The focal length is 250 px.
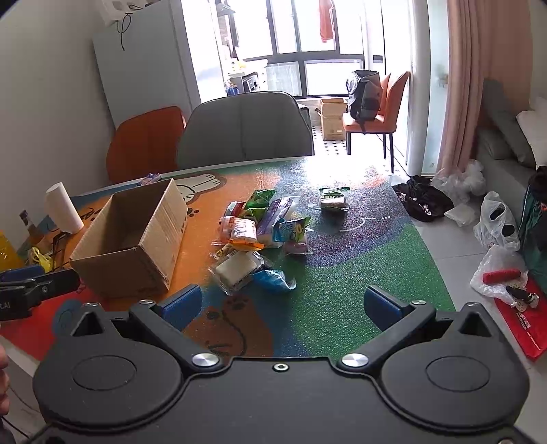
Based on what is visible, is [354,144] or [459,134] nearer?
[459,134]

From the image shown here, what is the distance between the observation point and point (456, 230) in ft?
4.65

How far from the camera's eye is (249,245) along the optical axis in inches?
14.38

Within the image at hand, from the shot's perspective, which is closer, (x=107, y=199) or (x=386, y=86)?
(x=107, y=199)

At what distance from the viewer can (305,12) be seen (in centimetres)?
231.5

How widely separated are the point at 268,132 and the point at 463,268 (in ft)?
4.15

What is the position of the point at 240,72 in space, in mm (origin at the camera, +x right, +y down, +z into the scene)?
(-312, -1177, 1691)

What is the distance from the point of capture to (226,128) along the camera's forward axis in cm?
85.6

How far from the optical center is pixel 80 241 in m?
0.34

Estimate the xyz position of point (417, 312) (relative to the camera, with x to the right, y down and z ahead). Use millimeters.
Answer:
(49, 31, 79)

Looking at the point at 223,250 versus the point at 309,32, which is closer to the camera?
the point at 223,250

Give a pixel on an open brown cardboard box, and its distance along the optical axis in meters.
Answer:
(130, 239), 0.475 meters

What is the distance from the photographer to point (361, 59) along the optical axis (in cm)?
263.1

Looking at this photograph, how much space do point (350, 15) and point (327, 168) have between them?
3036 mm

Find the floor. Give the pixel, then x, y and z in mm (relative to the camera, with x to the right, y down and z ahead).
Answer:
(450, 248), at (1032, 137, 1310)

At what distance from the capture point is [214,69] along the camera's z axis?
115.9 centimetres

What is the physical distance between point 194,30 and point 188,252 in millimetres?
1082

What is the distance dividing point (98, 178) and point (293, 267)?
1.17 m

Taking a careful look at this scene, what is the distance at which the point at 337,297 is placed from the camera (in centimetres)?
33.5
